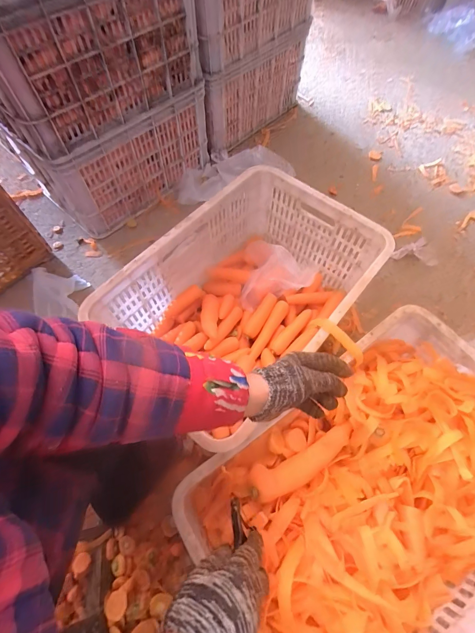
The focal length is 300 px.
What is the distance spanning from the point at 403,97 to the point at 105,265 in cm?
142.7

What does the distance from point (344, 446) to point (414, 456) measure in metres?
0.114

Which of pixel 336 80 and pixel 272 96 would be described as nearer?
pixel 272 96

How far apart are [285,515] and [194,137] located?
1074 millimetres

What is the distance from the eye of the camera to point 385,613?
1.274 ft

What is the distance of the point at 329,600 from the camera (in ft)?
1.159

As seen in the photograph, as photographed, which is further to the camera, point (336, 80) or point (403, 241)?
point (336, 80)

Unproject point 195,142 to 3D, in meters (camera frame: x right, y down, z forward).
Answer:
(-0.142, -0.590, 1.023)

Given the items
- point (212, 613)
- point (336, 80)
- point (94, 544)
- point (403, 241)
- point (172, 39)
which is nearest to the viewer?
point (212, 613)

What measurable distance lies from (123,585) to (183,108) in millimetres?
1171

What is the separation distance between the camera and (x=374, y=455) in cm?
47.2

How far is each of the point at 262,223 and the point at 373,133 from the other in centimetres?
75.8

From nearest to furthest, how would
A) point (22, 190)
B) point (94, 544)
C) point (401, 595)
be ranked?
point (401, 595) < point (94, 544) < point (22, 190)

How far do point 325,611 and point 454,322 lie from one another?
0.739 m

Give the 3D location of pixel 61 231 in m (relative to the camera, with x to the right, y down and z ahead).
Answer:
(-0.563, -0.274, 0.966)

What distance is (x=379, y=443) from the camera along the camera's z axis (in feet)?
1.559

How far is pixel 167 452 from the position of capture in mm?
648

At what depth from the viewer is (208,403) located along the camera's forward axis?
1.000 ft

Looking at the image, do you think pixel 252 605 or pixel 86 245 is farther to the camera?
pixel 86 245

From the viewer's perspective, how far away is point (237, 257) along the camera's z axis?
814 mm

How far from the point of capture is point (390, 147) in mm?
1163

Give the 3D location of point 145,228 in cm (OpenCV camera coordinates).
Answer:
(-29.6, -28.4, 97.5)

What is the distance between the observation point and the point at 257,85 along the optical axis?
3.442 ft
